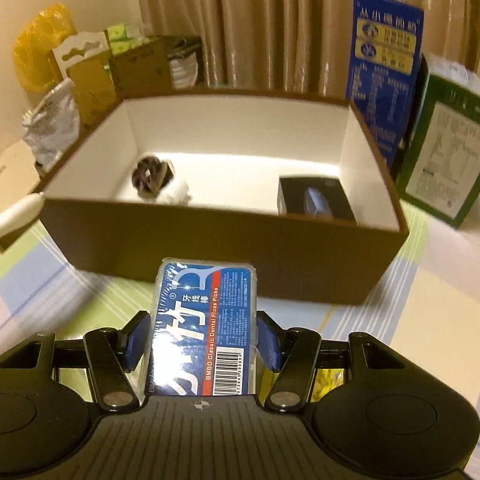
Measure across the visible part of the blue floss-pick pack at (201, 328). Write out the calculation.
Real size ≈ 4.4 cm
Edges: (152, 326), (256, 332)
Size in the image = √((256 − 152)² + (332 − 326)²) = 104 px
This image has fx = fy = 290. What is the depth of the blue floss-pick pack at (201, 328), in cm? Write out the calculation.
Distance from the camera = focal length × real size ÷ size in the image = 290 × 4.4 ÷ 104 = 12.3 cm
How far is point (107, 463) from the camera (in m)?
0.04
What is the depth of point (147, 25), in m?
1.01
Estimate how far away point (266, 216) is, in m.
0.19
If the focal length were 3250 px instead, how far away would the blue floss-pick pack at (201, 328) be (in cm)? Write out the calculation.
Distance from the camera = focal length × real size ÷ size in the image = 3250 × 4.4 ÷ 104 = 137.5 cm
